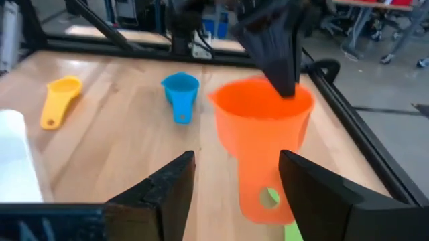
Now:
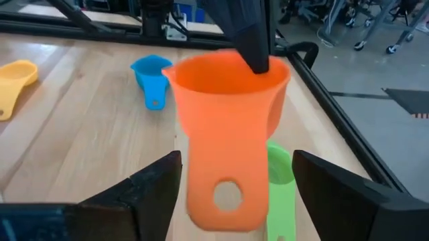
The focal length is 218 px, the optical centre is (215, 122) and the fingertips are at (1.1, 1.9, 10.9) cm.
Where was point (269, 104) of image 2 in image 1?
[298, 128]
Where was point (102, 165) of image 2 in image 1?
[135, 173]
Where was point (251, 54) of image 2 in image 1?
[279, 83]
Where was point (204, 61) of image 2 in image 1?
[239, 87]
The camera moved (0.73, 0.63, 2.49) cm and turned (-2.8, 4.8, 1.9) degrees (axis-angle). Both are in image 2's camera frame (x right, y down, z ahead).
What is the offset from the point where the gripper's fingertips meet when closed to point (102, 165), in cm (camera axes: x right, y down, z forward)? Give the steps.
Match in image 1: (135, 173)
Lens distortion: small
Without the rotation = (135, 173) rotated by (2.8, -4.8, -1.9) degrees = (116, 166)
Shift in x = 116 - 102 = 14 px
Pixels from centre = 116 - 215 = -99 px
Depth = (focal length * move right - pixels from centre * move ahead) / shift = (218 * 0.73 - (-99) * 2.49) / 14 = (159.14 - (-246.51)) / 14 = 405.65 / 14 = 29.0 cm
Right of the camera: about -15.1 cm
Down from the camera: about 5.9 cm
From the fingertips = (right, down, depth) - fingertips = (-15.1, 5.9, 29.0) - (1.1, 1.9, 10.9) = (-16.2, 4.0, 18.1) cm
If I closed now, would that point be between the fingertips? no
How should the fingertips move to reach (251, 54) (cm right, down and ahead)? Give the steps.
Match in image 1: (279, 83)
Lens distortion: small
Without the rotation = (279, 83) rotated by (2.8, -4.8, -1.9) degrees = (259, 71)
Shift in y = 71 - 54 = 17 px
Pixels from centre = 71 - 122 = -51 px
Depth = (focal length * move down - pixels from centre * move ahead) / shift = (218 * 0.63 - (-51) * 2.49) / 17 = (137.34 - (-126.99)) / 17 = 264.33 / 17 = 15.5 cm
Right of the camera = (x - centre x) * depth / focal length = (251 - 215) * 15.5 / 218 = 2.6 cm
Down from the camera = (y - centre y) * depth / focal length = (54 - 122) * 15.5 / 218 = -4.8 cm
From the fingertips = (right, down, depth) - fingertips = (2.6, -4.8, 15.5) - (1.1, 1.9, 10.9) = (1.5, -6.7, 4.6) cm
If I closed now, would that point be between the fingertips? no
